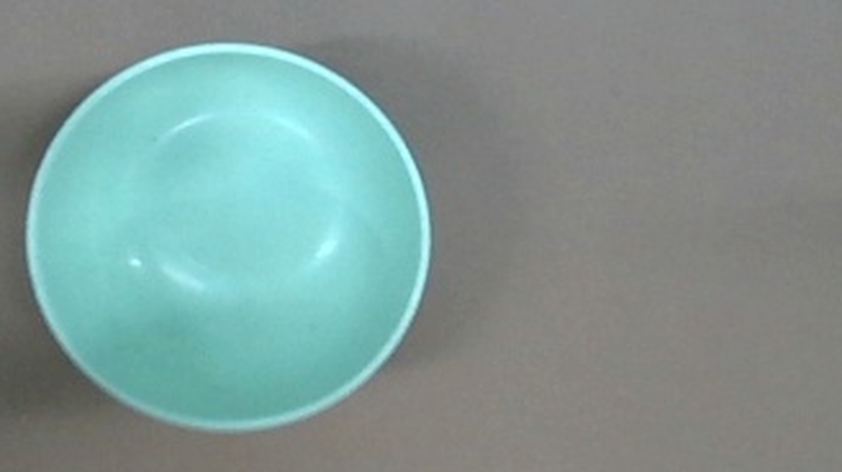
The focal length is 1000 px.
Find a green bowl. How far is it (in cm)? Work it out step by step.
Pixel: (227, 229)
Endpoints: (29, 237), (429, 237)
Size in the image = 429 - 29 = 400 px
True size ~ 13.7 cm
Depth = focal length * true size / size in the image = 1000 * 13.7 / 400 = 34.2 cm
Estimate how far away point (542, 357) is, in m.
0.39
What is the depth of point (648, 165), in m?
0.38
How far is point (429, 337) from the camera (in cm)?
38.5
